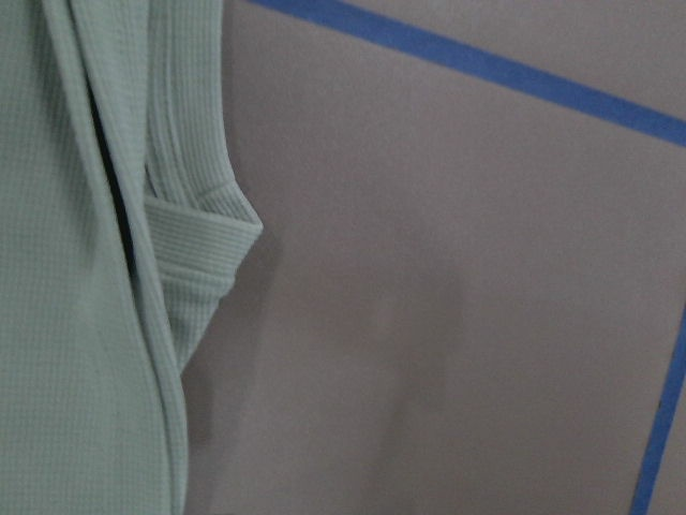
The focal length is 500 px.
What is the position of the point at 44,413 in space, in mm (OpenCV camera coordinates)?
(-94, 49, 154)

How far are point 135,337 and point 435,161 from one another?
0.118m

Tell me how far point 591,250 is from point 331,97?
0.395 feet

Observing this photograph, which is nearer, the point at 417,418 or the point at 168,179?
the point at 168,179

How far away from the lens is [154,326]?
6.00 inches

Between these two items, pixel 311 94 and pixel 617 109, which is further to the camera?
pixel 617 109

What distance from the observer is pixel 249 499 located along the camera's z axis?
7.00 inches

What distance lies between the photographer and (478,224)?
18.8cm

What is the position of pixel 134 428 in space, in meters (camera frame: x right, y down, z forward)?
(-0.067, 0.055, 0.158)

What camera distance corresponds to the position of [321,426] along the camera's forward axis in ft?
0.595

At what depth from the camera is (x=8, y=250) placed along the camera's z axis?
0.147m

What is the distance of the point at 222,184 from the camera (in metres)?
0.163

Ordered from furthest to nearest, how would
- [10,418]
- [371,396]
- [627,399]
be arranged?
[627,399] > [371,396] > [10,418]

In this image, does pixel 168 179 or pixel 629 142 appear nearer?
pixel 168 179

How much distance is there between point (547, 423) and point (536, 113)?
0.408 feet

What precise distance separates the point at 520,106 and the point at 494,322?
8.3 cm

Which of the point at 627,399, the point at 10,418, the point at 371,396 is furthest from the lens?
the point at 627,399

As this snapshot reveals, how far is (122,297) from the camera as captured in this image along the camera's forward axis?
0.150 m

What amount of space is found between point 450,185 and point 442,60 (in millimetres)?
44

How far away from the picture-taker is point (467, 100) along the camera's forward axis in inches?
7.15

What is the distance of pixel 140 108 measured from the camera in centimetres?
15.1

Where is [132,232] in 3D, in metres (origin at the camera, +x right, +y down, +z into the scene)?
(-0.063, -0.007, 0.148)

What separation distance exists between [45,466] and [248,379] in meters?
0.067
